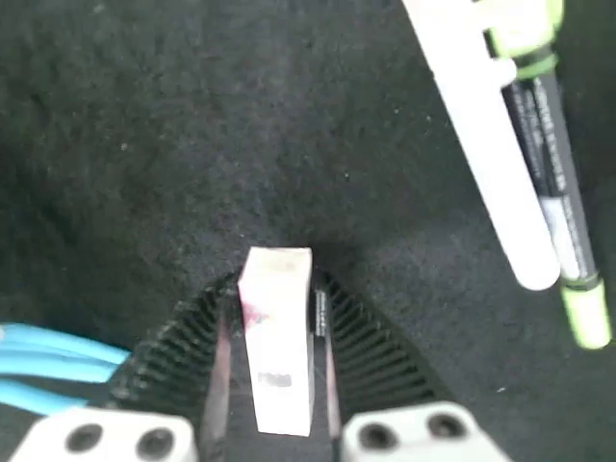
In camera coordinates, the white pen @ column 481, row 143 has a depth of 106 millimeters.
Measured from the camera, the farther of the point at column 38, row 151 and the point at column 608, row 38 is the point at column 38, row 151.
The point at column 206, row 387 is at a depth of 87 millimeters.
The white eraser @ column 277, row 338 and the point at column 608, row 38 are 111 millimeters apart.
From the camera's viewpoint, the closer of the white eraser @ column 277, row 338 and the point at column 430, row 44 is the point at column 430, row 44.
